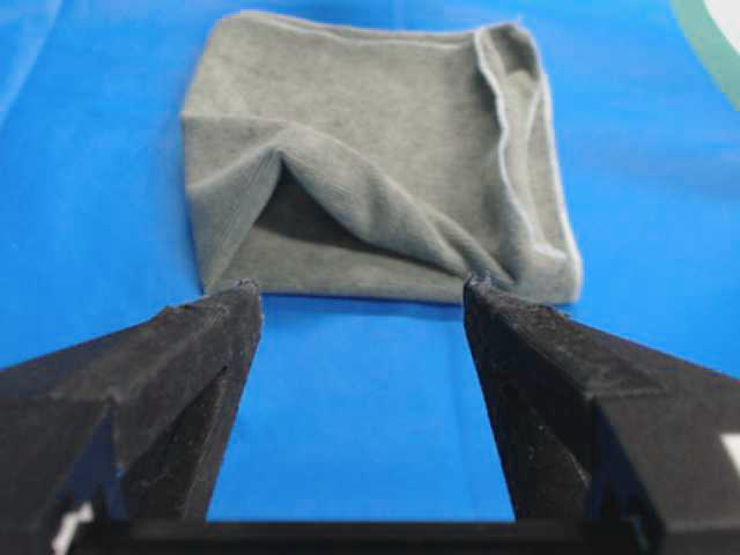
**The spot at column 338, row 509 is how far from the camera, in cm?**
32.7cm

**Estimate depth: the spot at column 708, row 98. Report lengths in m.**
0.560m

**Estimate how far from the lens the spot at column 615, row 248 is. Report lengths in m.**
0.451m

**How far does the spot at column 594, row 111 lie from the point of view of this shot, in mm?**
534mm

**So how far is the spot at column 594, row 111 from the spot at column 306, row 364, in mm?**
303mm

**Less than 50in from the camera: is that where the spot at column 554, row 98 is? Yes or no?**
yes

